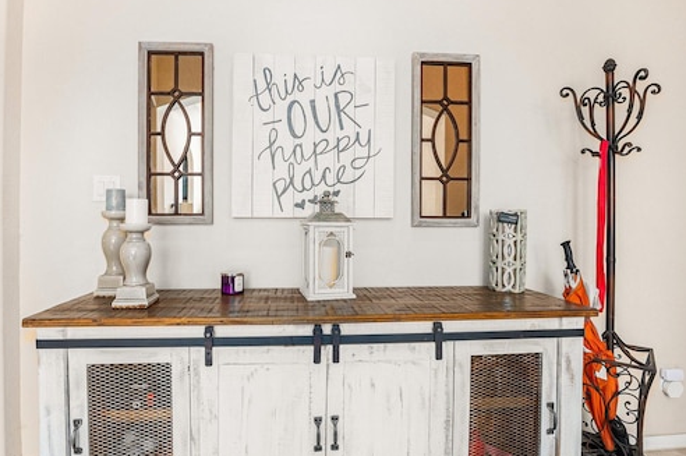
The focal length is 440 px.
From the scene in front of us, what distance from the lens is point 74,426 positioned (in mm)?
1445

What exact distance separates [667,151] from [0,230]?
322 cm

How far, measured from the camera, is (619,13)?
7.57 feet

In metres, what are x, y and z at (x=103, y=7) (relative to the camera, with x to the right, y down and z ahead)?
(-1.10, -1.01, 1.93)

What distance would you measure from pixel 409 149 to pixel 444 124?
21 cm

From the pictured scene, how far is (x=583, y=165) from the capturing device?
2.27 metres

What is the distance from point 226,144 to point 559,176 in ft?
5.40

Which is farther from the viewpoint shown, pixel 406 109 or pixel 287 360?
pixel 406 109

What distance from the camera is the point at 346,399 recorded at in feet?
5.16

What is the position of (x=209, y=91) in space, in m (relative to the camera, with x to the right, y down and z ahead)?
(-0.62, -0.63, 1.97)

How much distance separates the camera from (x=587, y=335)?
1961 mm

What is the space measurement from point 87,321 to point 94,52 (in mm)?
1261

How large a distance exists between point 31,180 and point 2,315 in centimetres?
61

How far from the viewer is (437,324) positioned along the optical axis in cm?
161

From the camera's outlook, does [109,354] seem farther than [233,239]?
No

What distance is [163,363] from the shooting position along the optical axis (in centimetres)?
148

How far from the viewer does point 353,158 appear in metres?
2.07

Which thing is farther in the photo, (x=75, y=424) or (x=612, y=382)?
(x=612, y=382)

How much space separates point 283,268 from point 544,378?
1.16 m

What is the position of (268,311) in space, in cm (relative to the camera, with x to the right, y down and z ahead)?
(-28, 31, 158)

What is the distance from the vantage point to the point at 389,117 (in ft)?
6.86
